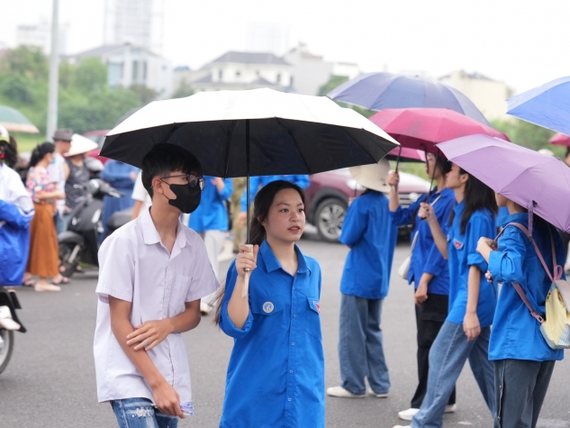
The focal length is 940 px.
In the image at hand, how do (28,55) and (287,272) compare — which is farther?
(28,55)

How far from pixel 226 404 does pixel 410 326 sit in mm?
6838

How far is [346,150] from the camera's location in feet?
13.1

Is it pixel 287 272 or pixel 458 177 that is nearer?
pixel 287 272

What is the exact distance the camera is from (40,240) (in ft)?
39.2

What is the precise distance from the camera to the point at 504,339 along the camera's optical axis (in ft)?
15.1

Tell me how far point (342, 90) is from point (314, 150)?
328 cm

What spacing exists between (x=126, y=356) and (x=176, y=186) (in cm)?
66

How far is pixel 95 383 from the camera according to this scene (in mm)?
7432

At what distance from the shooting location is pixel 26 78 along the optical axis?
53.1 m

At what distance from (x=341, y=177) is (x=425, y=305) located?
11882 millimetres

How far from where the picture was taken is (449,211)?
648cm

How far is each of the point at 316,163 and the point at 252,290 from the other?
0.71 m

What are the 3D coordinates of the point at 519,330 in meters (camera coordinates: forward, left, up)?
(4.59, -1.15, -0.57)

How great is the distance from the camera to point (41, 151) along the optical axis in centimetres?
1204

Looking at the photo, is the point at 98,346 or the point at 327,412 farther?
the point at 327,412

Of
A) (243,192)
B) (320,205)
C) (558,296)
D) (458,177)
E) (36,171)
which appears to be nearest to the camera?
(558,296)

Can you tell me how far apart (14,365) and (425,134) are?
416cm

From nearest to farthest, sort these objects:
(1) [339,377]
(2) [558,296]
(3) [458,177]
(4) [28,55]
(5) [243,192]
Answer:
(2) [558,296], (3) [458,177], (1) [339,377], (5) [243,192], (4) [28,55]

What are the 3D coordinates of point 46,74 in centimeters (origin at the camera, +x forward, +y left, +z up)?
(5820, 1474, 863)

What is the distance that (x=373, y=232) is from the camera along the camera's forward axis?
23.4 ft

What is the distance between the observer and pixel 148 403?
11.6ft

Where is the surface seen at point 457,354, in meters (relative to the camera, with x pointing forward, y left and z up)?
(5.88, -1.09, -0.88)
